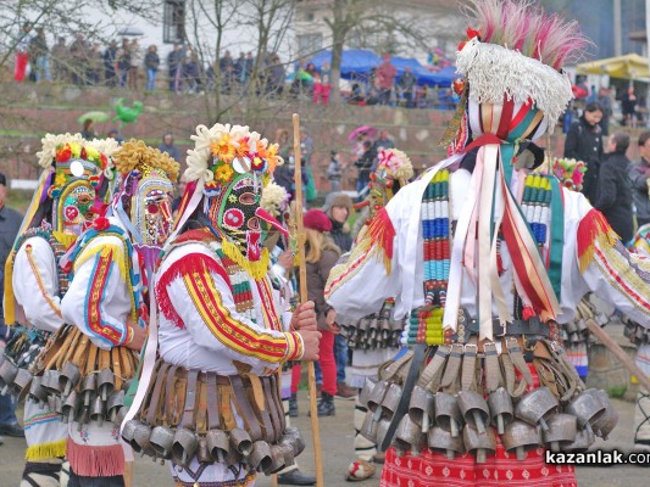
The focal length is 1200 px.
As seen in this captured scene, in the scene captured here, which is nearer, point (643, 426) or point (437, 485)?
point (437, 485)

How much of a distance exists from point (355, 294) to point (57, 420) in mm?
2783

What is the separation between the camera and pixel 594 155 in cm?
1574

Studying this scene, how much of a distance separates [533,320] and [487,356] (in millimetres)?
276

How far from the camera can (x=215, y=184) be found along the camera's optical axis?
5.83m

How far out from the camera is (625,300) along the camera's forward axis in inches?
203

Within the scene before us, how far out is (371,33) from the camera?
27.4 m

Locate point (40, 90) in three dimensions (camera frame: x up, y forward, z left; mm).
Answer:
(3319, 26094, 6162)

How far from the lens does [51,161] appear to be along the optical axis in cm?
806

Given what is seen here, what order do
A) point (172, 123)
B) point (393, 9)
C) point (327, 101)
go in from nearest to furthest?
point (172, 123) < point (327, 101) < point (393, 9)

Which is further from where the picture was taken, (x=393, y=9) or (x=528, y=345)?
(x=393, y=9)

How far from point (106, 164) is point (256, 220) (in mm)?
2509

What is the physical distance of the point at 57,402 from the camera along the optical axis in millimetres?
6949

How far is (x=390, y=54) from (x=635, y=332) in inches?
804

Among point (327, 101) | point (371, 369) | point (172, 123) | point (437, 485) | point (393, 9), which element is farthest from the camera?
point (393, 9)

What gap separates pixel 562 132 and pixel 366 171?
414 inches

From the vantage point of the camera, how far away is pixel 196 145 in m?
5.83

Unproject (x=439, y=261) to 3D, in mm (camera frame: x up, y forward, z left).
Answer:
(-76, 5208, -496)

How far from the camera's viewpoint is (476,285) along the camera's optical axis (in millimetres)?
5119

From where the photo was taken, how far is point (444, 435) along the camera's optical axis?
16.0 feet

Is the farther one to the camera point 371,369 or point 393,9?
point 393,9

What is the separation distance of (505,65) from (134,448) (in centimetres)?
250

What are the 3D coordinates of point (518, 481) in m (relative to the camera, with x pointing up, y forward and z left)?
(-0.98, 4.93, -0.79)
